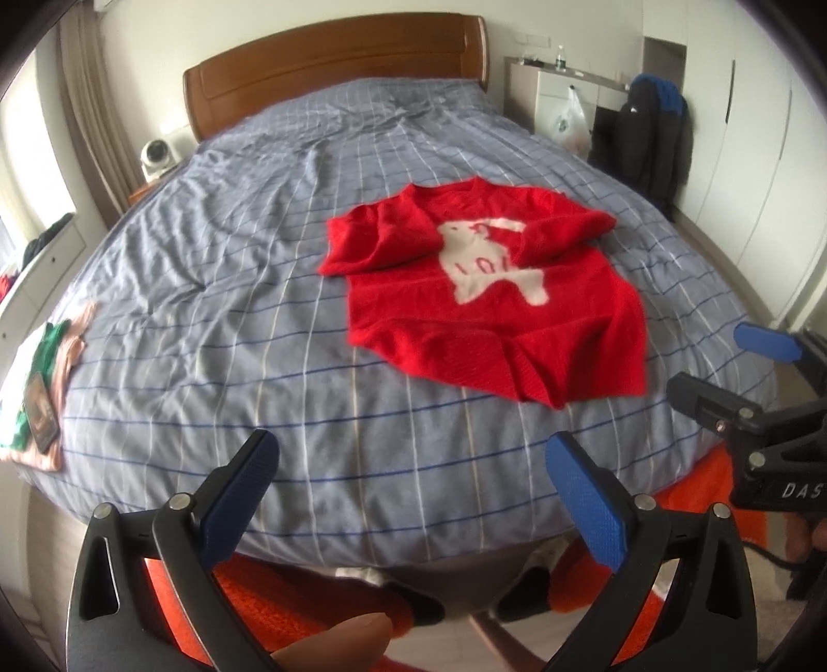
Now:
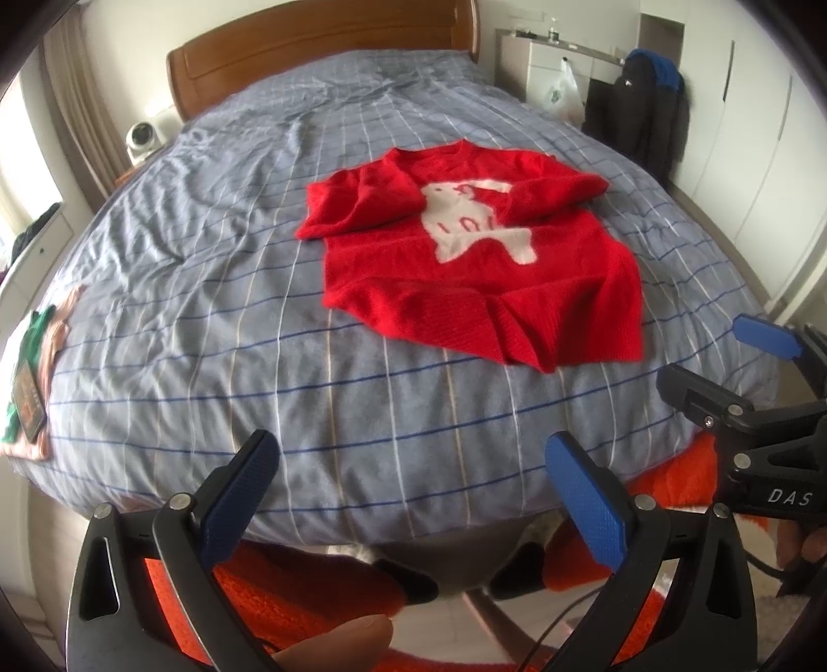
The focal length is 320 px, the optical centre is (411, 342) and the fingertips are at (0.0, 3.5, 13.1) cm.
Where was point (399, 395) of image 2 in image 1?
[420, 429]
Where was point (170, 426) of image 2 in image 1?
[194, 450]
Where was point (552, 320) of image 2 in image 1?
[562, 360]
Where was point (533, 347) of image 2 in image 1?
[545, 385]
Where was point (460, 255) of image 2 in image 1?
[477, 296]
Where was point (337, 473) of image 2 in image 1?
[361, 500]
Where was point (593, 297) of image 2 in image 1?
[600, 336]
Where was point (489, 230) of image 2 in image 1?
[503, 272]
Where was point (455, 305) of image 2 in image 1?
[474, 347]
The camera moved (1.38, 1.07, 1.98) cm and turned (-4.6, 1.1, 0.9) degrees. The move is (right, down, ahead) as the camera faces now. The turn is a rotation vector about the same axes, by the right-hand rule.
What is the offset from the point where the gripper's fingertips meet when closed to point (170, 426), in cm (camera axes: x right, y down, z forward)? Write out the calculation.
Match in image 1: (194, 450)
Lens distortion: too large to triangulate
Estimated depth ≈ 23.9 cm
Right of the camera ≈ -23.5 cm
Down from the camera ≈ 8.2 cm
From the fingertips = (right, down, depth) − fingertips = (-23.5, 8.2, 23.9) − (0.0, 3.5, 13.1) = (-23.5, 4.7, 10.8) cm
Would closing now pinch that exact spot? no
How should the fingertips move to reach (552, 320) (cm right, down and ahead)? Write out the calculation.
Match in image 1: (562, 360)
Lens distortion: too large to triangulate
Estimated depth ≈ 24.3 cm
Right of the camera ≈ 11.5 cm
Down from the camera ≈ -1.8 cm
From the fingertips = (right, down, depth) − fingertips = (11.5, -1.8, 24.3) − (0.0, 3.5, 13.1) = (11.5, -5.3, 11.2) cm
Would closing now pinch that exact spot? no
